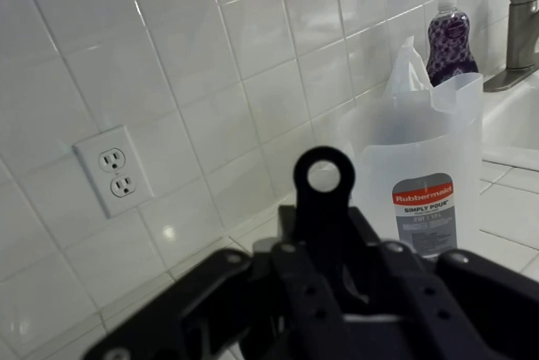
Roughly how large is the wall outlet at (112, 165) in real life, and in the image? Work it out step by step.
True size ≈ 11.1 cm
Edge pixels: (98, 134), (131, 207)
Size in pixels = √((131 - 98)² + (207 - 134)²) = 80 px
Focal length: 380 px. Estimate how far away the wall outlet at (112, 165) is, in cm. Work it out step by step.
Distance = focal length × true size / size in pixels = 380 × 11.1 / 80 = 52.7 cm
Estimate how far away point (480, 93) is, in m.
0.382
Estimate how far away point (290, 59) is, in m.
0.625
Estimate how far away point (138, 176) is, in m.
0.536
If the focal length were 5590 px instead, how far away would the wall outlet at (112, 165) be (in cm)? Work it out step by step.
Distance = focal length × true size / size in pixels = 5590 × 11.1 / 80 = 775.6 cm
